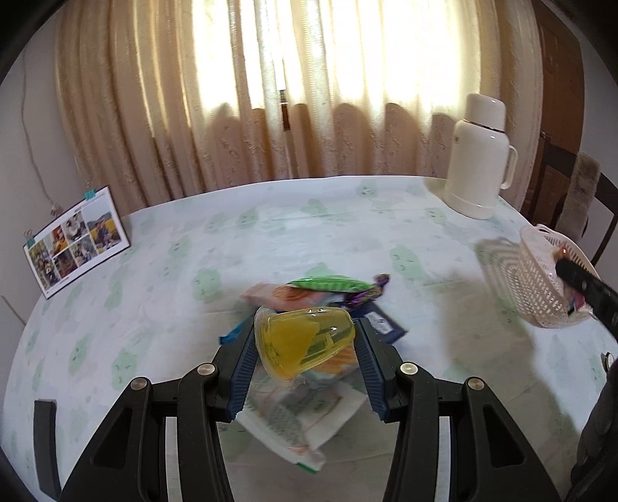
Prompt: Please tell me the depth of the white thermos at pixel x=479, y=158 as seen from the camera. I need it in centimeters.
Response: approx. 32.3 centimeters

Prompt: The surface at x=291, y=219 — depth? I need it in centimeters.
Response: approx. 41.1 centimeters

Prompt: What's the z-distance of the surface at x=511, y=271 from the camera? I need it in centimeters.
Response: approx. 27.4 centimeters

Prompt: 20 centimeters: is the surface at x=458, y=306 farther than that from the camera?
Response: yes

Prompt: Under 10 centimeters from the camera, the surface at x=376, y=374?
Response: yes

